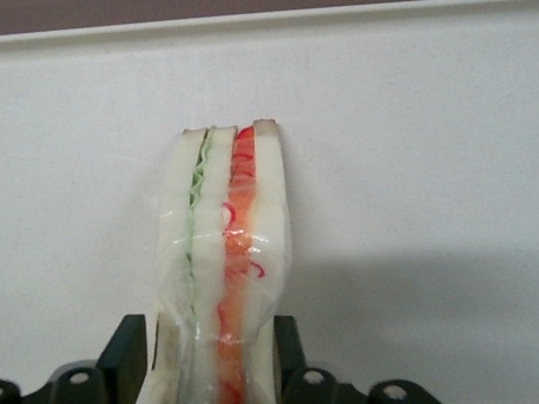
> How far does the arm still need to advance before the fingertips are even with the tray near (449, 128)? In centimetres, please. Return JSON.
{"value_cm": 6.8}
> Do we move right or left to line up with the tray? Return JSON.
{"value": "right"}
